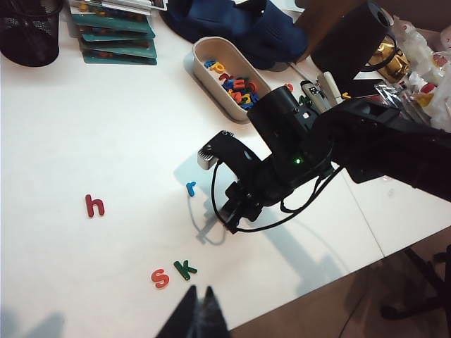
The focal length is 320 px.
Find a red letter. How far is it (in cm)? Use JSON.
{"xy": [157, 276], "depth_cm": 43.7}
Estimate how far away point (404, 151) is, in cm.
28.6
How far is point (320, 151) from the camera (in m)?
0.334
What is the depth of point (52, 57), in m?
0.517
